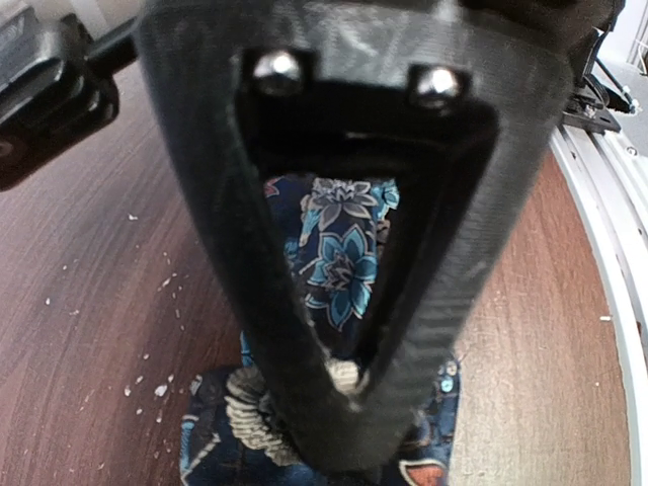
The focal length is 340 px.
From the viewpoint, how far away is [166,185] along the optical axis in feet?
0.594

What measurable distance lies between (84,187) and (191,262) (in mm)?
123

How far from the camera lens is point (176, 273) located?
0.468ft

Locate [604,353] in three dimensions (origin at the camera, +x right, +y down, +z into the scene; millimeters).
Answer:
(116, 43, 109)

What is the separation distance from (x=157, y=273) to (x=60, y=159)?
0.188m

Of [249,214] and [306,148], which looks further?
[306,148]

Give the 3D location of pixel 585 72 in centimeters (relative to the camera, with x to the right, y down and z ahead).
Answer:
(23.6, -16.8, 22.6)

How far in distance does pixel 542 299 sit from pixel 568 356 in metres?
0.028

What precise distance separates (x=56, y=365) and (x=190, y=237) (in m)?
0.091

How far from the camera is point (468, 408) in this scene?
0.339 feet

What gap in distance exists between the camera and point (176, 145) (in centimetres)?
3.8

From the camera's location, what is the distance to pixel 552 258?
0.140 meters

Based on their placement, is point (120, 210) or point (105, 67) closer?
point (105, 67)

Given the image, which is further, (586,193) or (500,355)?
(586,193)

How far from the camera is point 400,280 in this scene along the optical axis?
0.197 feet

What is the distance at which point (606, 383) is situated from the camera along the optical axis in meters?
0.101

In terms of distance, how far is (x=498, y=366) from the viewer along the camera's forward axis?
0.112 metres

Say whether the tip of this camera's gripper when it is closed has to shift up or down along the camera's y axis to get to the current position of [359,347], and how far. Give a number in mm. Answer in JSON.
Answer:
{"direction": "up", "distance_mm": 34}

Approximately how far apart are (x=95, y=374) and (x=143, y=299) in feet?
0.132

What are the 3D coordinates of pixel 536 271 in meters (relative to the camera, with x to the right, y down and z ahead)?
(0.092, 0.008, 0.136)

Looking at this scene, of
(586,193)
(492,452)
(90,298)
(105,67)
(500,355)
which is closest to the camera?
(105,67)

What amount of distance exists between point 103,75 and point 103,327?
4.28 inches

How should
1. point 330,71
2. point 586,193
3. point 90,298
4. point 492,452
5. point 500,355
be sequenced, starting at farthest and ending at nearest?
point 586,193 → point 90,298 → point 500,355 → point 492,452 → point 330,71

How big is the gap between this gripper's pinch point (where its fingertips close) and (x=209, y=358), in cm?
5.6

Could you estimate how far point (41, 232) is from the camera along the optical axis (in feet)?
0.543

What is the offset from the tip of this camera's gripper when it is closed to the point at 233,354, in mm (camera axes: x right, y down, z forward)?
(-38, -15, 27)

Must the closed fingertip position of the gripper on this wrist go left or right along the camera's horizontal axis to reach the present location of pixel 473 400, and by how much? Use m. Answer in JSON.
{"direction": "right", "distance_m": 0.048}
